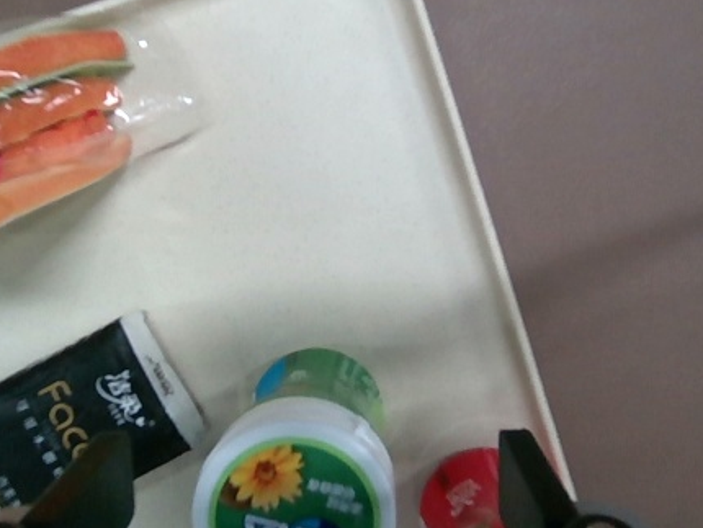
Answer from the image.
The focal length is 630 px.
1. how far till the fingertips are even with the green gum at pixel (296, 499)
0.8 centimeters.
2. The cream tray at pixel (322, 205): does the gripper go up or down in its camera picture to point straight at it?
Up.
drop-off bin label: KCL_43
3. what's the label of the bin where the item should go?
it should go in the bin labelled KCL_43.
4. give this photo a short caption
packaged items on a cream tray
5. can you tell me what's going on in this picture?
a gripper is over a cream tray holding a clear packet of orange and red pieces, a black packet with gold lettering, a white-lidded tub with a yellow flower on its label, and a round red item.
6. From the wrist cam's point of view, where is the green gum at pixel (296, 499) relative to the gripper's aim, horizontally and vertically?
Left by 0.7 centimeters / down by 2.1 centimeters.
